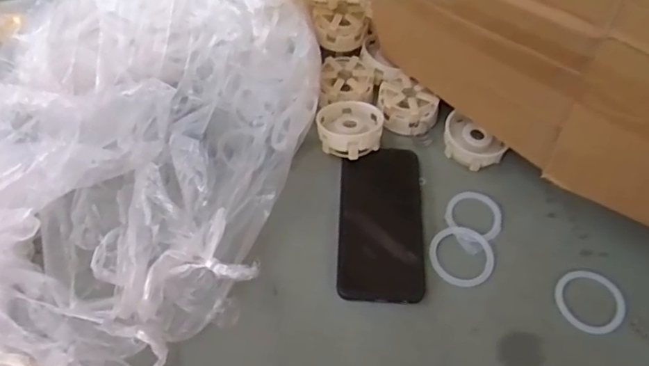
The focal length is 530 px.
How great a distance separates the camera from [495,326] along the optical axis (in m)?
0.454

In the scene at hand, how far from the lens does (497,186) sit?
1.760 feet

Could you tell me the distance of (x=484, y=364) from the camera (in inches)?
17.10

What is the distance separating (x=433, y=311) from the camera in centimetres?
46.5

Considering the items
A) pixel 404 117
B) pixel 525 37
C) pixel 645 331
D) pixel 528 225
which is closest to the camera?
pixel 525 37

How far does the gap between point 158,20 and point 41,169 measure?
209 mm

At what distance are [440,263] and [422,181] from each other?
9.2cm

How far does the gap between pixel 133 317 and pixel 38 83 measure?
246mm

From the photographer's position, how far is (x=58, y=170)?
399 millimetres

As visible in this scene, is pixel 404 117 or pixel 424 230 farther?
pixel 404 117

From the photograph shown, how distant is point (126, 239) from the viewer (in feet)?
1.343

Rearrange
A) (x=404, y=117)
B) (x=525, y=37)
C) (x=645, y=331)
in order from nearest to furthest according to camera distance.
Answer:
(x=525, y=37), (x=645, y=331), (x=404, y=117)

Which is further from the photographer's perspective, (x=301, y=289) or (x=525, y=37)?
(x=301, y=289)

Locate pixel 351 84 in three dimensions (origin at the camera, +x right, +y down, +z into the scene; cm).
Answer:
(3.0, -10.9, 58.5)

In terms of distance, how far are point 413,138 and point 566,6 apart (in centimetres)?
22.1

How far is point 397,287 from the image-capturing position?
46.9 cm

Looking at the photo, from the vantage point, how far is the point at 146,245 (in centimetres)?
41.3

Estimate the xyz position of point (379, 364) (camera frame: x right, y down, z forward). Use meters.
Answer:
(0.045, 0.148, 0.432)

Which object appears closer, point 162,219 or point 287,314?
point 162,219

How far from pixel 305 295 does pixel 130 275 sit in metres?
0.148

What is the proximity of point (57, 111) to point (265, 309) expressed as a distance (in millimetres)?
234

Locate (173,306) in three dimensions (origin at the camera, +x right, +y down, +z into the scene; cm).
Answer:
(-12.7, 10.4, 44.6)

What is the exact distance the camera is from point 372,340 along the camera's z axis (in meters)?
0.446
